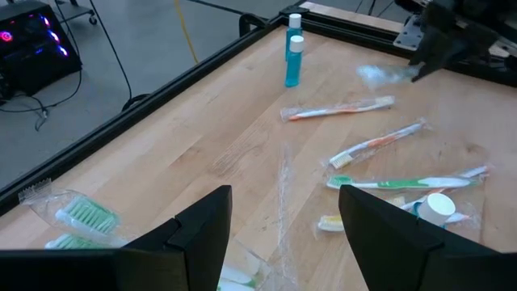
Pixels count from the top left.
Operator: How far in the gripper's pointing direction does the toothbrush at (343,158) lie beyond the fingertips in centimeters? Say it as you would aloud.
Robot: Twenty-six centimetres
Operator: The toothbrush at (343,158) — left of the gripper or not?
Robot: No
